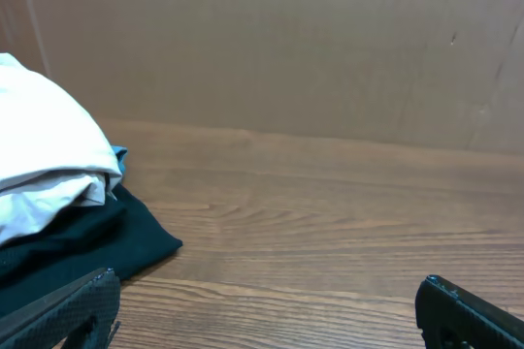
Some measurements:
### How much lateral travel brings the tool tip in line with the white garment at pixel (x=38, y=159)?
left 17.9 centimeters

### How far in front of the end effector tip, along its axis, is the black garment at pixel (x=111, y=236)?
16.6 centimeters

### what's the side-to-side gap from the fingers to the black garment at pixel (x=111, y=236)
left 14.9 centimeters

